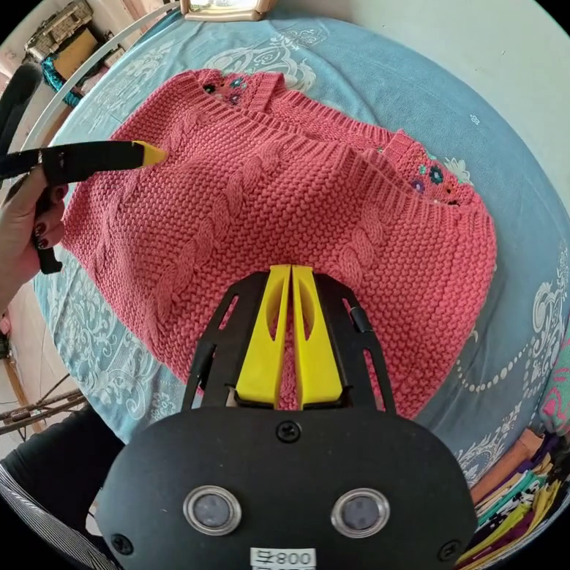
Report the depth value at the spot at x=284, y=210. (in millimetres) 146
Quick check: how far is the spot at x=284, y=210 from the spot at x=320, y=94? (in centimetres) 20.9
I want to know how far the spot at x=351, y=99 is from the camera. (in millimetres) 191
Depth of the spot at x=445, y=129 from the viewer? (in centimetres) 17.8
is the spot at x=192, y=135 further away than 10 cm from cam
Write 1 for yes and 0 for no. 1
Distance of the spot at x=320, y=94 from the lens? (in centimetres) 19.6
